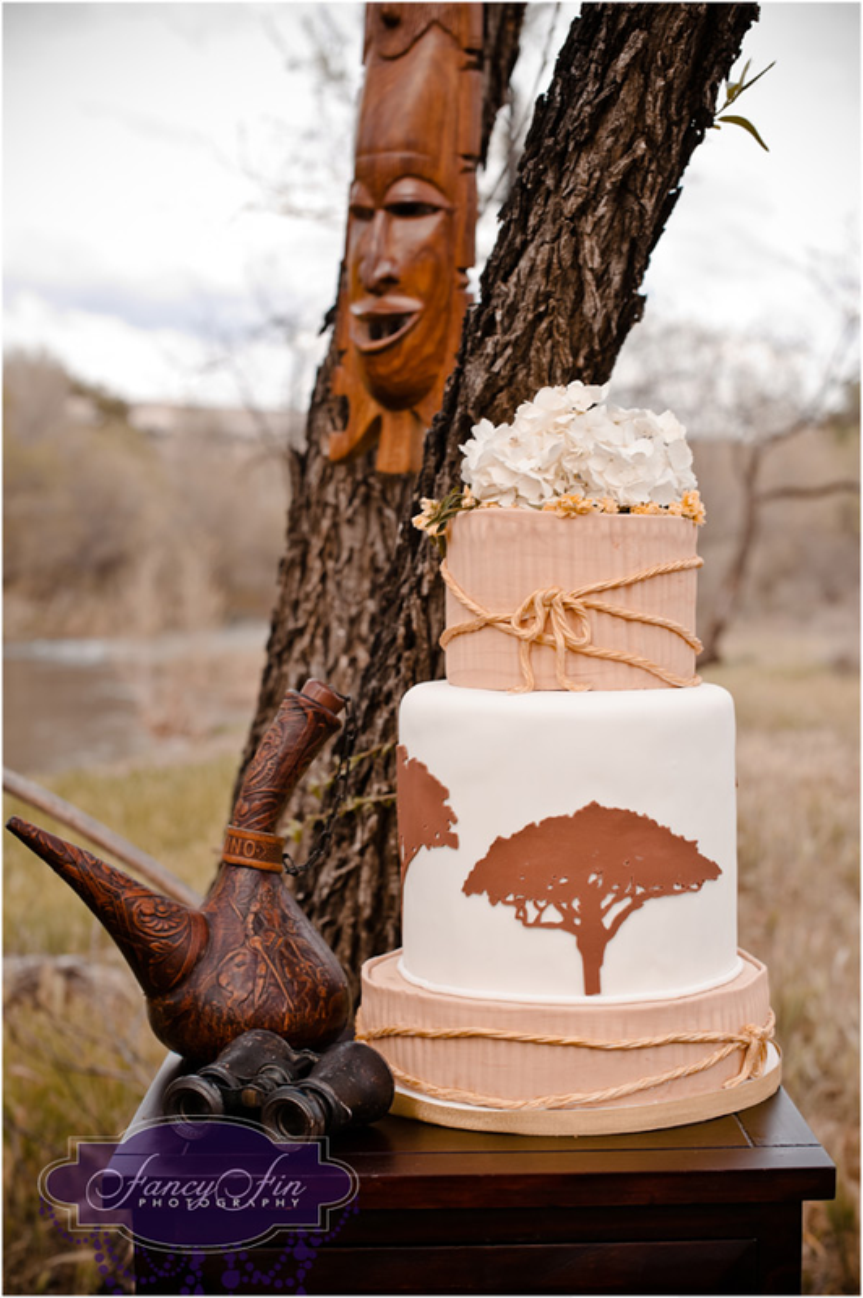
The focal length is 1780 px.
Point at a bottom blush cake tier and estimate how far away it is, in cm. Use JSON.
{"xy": [571, 1055], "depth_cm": 105.1}
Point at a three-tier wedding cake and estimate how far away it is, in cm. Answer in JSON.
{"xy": [571, 799], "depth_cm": 105.5}
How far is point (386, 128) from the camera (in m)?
1.514
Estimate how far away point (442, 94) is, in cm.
150.6
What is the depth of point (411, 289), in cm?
149.9
